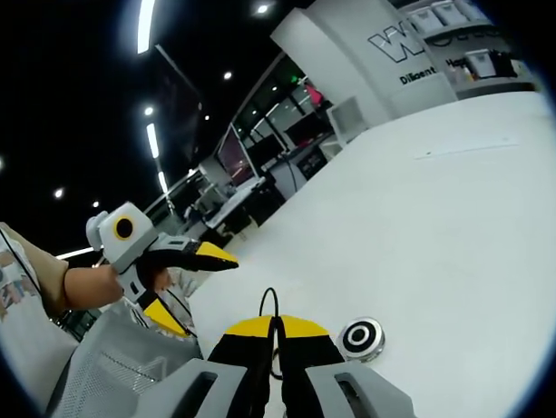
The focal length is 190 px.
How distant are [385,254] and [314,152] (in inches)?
81.62

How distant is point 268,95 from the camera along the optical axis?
344.9cm

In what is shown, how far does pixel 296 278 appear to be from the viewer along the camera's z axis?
0.950ft

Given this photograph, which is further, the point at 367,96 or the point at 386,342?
the point at 367,96

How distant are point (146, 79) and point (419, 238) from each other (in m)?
2.677

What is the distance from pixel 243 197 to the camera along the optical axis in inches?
26.51

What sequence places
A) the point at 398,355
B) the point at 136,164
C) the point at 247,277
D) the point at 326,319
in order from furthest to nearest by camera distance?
1. the point at 136,164
2. the point at 247,277
3. the point at 326,319
4. the point at 398,355

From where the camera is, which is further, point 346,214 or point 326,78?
point 326,78

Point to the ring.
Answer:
(269, 307)

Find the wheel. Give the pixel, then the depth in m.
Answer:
(362,338), 0.124 m

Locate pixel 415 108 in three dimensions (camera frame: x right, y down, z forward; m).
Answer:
(0.773, -0.578, 0.763)

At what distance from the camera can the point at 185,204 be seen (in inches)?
132.36

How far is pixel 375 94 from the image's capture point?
5.490 ft

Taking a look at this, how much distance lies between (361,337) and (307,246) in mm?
232

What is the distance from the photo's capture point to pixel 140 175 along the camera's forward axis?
328.1cm

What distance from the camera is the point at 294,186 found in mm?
2113

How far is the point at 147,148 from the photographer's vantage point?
9.143ft

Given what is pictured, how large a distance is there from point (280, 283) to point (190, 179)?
4685 mm

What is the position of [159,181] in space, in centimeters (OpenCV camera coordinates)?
(-294.3, -72.6, 408.7)
